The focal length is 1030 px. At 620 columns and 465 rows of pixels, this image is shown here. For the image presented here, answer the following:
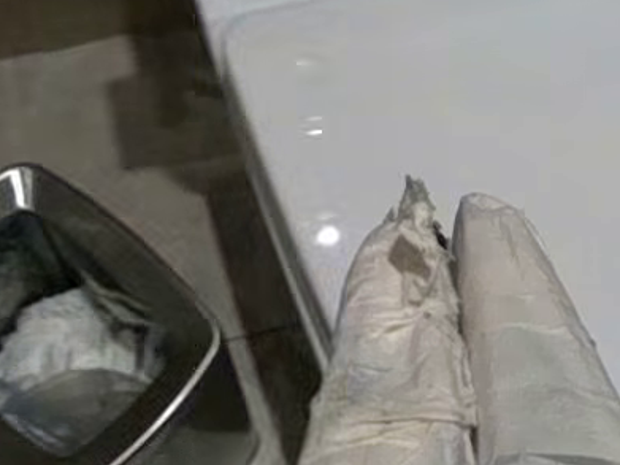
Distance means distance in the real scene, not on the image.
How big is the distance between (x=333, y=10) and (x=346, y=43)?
1.01 inches

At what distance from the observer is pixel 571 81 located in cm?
58.6

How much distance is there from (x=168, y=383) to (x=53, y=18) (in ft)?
1.833

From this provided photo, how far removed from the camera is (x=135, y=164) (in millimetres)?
1107

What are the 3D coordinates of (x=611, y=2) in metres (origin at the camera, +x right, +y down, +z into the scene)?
(0.175, -0.133, 0.603)

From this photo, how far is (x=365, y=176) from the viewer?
566 millimetres

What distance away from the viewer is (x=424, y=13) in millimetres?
605

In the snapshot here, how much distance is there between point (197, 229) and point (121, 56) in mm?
235

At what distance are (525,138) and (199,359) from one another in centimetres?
26.2

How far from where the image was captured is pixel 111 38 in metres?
1.154

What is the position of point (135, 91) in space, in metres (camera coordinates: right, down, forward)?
(-0.191, -0.152, 1.147)

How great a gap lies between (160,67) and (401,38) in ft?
1.992

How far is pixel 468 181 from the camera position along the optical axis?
0.555m

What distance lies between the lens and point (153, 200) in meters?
1.086

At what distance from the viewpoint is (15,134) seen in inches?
44.53

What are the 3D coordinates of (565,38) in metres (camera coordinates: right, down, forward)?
(0.147, -0.111, 0.599)

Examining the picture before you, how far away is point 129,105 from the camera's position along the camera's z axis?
113.9cm
